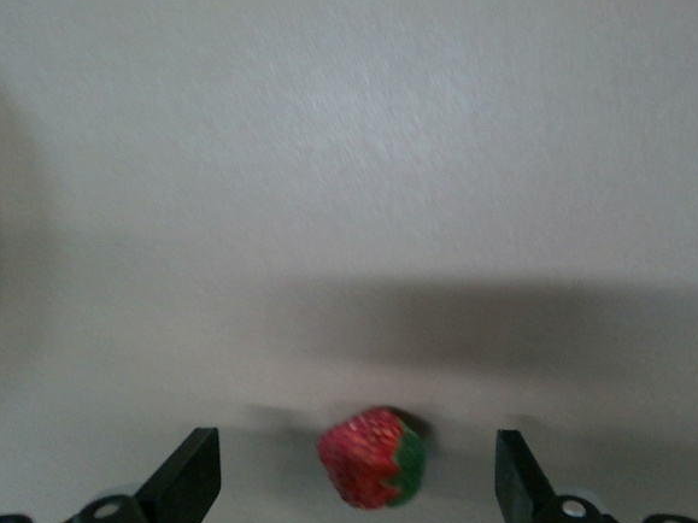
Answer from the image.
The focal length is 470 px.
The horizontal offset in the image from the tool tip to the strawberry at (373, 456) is 5mm to the right.
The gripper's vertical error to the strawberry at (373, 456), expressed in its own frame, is 3mm down.
